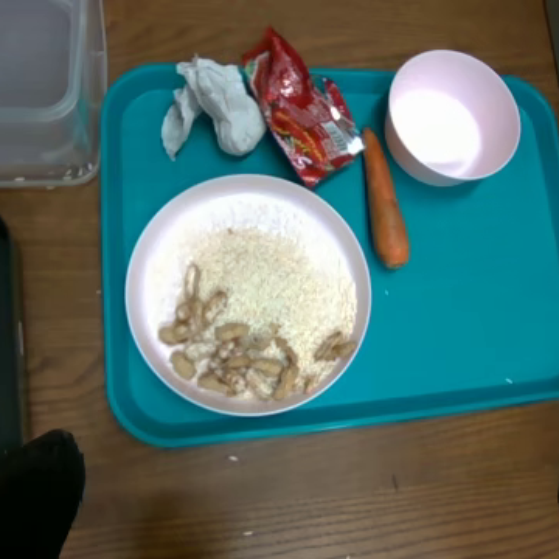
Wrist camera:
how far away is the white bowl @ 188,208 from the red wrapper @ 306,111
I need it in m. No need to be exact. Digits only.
0.13

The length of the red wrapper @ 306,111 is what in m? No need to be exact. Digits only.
0.12

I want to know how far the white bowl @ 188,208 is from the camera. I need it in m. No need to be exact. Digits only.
0.39

